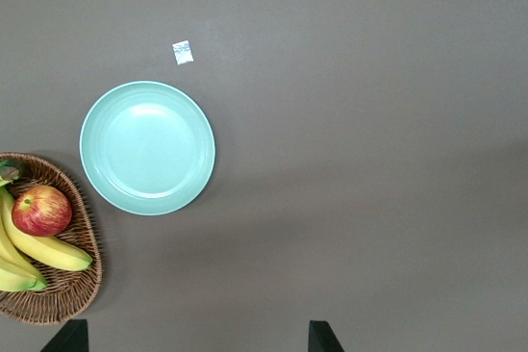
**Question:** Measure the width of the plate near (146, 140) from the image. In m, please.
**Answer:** It measures about 0.198 m.

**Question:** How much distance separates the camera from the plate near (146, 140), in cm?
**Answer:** About 56.6 cm.

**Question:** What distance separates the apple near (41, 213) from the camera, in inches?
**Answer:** I'd say 20.2 in.

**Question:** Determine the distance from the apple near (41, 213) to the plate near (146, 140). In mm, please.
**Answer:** Best guess: 179 mm.

